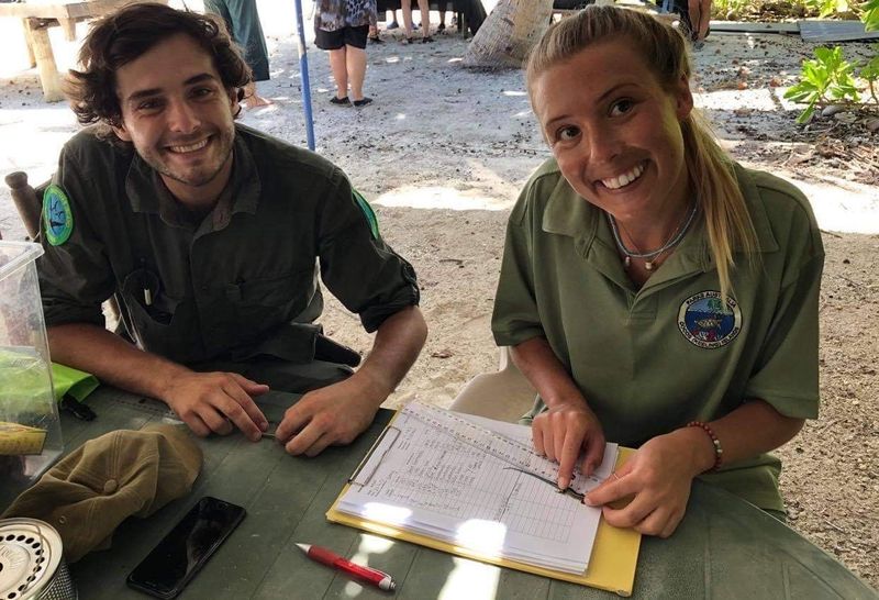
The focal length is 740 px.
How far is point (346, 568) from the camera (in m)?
1.058
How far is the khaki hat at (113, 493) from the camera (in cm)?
114.1
